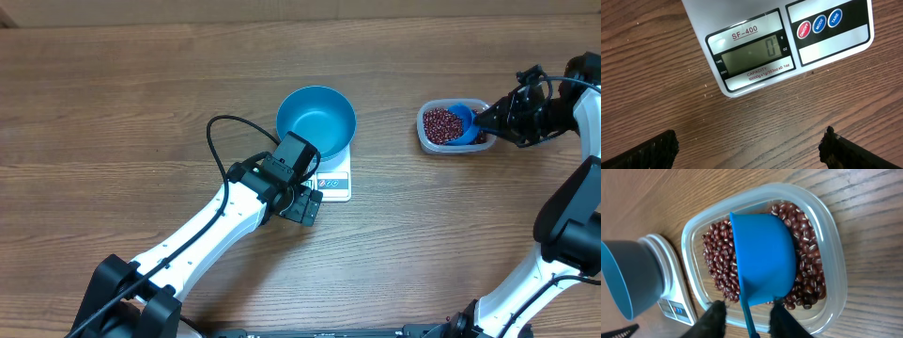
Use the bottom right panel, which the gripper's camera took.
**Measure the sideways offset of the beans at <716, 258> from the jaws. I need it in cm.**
4cm left

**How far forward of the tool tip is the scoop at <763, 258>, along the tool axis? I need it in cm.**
About 3cm

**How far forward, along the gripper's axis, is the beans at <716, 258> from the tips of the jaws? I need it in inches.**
About 3in

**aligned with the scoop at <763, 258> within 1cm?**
No

